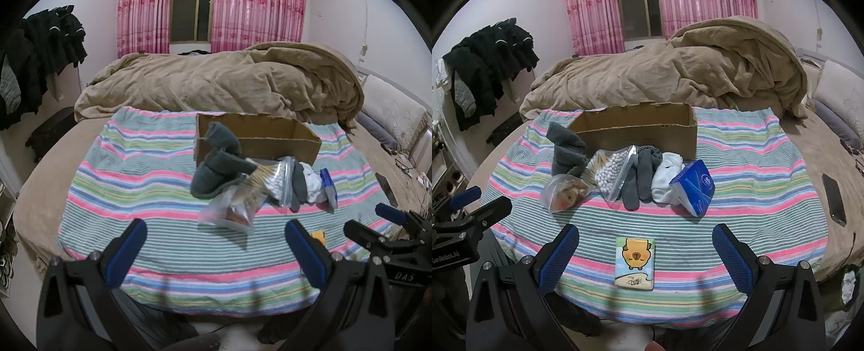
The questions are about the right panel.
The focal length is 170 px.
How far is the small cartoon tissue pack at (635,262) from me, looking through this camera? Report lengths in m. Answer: Roughly 0.176 metres from the viewpoint.
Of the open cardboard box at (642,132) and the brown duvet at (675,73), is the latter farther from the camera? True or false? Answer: True.
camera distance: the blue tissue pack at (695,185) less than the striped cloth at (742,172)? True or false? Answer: True.
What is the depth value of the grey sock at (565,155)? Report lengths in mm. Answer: 238 millimetres.
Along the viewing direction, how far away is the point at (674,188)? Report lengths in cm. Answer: Its depth is about 20.4 centimetres.
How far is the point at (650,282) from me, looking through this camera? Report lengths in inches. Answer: Looks like 6.6 inches.
